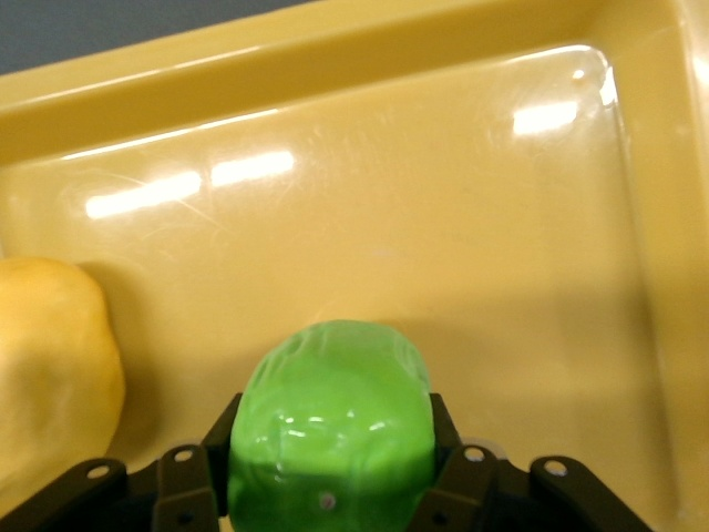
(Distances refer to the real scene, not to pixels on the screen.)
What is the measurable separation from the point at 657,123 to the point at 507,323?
9.8 centimetres

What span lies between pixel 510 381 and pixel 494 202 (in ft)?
0.260

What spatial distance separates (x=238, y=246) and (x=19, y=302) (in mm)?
81

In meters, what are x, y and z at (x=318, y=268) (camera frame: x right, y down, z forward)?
(-0.017, 0.000, 0.189)

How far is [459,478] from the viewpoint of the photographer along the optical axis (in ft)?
0.336

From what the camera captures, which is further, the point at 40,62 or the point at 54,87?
the point at 40,62

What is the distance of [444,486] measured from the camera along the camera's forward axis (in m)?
0.097

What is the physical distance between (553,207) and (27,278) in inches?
8.33

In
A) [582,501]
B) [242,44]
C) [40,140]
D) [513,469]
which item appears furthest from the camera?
[40,140]

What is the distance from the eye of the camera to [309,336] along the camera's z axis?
0.138 m

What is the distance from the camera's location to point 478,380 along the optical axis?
7.45 inches

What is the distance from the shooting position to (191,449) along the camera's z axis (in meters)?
0.115

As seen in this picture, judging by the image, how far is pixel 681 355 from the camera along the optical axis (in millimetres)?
178

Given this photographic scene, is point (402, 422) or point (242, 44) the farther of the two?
point (242, 44)

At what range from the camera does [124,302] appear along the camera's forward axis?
0.633 feet

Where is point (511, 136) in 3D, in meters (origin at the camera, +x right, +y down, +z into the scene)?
(0.066, -0.056, 0.182)

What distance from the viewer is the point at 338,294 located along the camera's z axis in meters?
0.189

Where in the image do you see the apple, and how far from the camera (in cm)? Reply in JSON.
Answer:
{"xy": [329, 427], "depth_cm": 11.1}
